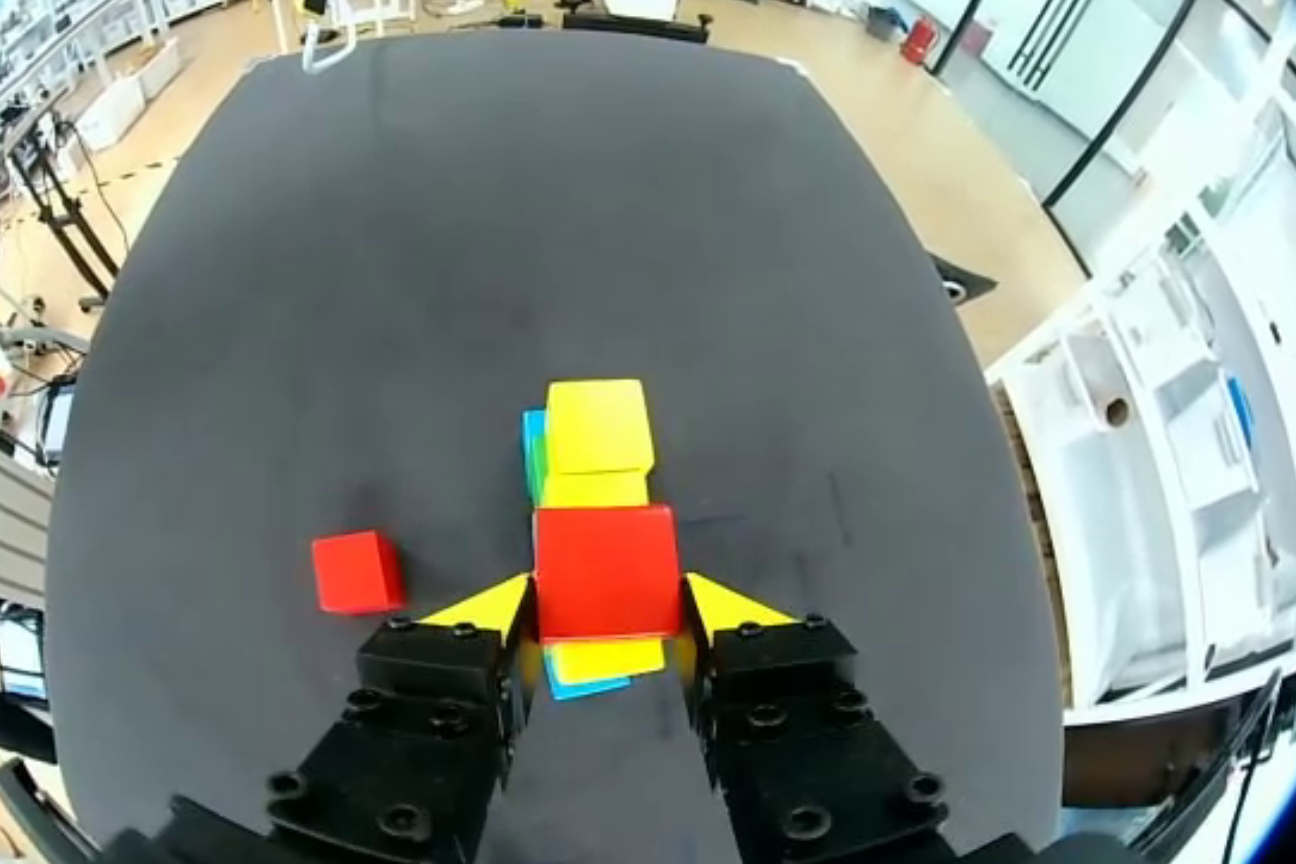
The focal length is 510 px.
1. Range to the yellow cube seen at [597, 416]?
About 15.5 cm
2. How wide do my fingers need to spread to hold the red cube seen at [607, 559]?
About 3.2 cm
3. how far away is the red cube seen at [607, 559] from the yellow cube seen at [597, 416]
About 5.5 cm
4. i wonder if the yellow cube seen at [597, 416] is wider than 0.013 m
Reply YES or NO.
YES
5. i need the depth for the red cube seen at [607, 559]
About 11.0 cm
